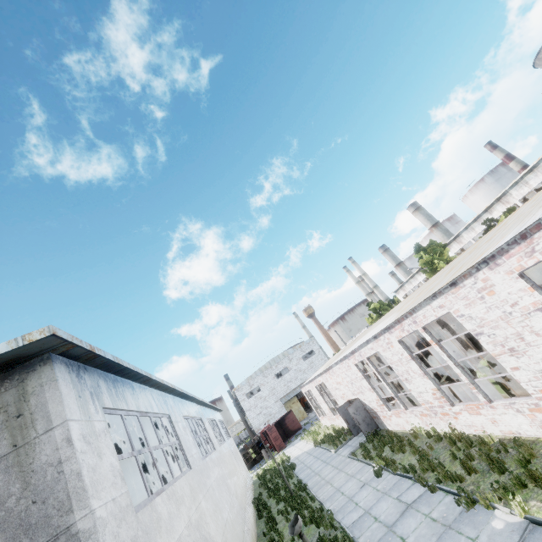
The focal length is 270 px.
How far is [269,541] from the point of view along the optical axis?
13.2 metres

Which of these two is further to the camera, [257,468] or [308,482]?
[257,468]

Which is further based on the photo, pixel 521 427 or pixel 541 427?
pixel 521 427

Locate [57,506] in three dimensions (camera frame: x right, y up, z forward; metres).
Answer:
(-3.11, -3.43, 3.95)

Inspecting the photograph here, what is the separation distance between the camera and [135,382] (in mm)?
8688

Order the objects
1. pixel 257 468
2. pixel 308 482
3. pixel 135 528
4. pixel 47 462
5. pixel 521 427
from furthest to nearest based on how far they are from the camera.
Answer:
pixel 257 468 → pixel 308 482 → pixel 521 427 → pixel 135 528 → pixel 47 462

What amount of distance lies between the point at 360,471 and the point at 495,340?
10723 mm

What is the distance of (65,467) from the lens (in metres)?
4.17

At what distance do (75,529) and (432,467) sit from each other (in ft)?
33.8

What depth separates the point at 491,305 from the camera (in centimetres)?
764

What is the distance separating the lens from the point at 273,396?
165 feet

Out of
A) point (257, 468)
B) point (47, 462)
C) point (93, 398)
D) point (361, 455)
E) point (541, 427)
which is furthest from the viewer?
point (257, 468)

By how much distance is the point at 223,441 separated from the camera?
22797 mm

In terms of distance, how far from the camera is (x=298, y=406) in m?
48.7

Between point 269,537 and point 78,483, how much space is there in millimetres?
14226

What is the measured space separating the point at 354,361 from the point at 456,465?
300 inches

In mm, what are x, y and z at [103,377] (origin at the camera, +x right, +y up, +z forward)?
(-4091, -2600, 6629)

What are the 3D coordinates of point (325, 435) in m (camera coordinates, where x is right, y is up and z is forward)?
(5.05, -15.24, 25.08)

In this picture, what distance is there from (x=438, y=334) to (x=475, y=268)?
22.5 meters

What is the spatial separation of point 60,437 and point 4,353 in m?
1.63

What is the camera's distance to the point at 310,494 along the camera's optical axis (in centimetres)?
1575

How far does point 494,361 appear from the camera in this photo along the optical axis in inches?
391
